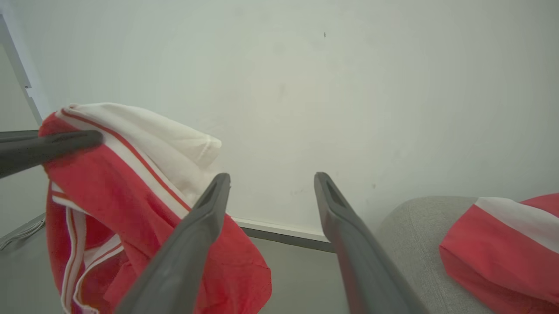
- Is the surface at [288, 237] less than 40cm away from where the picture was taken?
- No
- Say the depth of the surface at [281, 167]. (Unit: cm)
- 57.0cm
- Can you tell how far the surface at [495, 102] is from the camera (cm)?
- 38.5cm
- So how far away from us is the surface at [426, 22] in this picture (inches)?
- 14.2in
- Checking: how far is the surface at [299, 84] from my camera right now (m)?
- 0.467m
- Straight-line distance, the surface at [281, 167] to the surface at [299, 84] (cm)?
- 21.3cm
